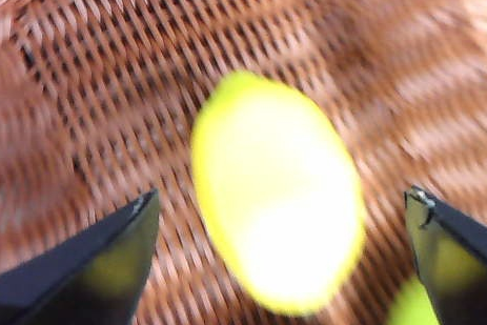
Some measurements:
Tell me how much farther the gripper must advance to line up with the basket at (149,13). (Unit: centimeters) 10.7
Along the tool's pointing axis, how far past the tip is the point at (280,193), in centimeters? 3.1
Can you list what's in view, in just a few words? Bright yellow oval item, woven basket, two dark gripper fingers, part of a yellow-green item
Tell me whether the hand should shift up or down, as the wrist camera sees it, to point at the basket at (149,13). up
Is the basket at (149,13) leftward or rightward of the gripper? left
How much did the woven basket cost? The photo doesn't show what the basket cost, so I can't tell.
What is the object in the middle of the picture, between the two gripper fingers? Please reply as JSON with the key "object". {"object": "a bright yellow, overexposed oval item that looks like a lemon"}
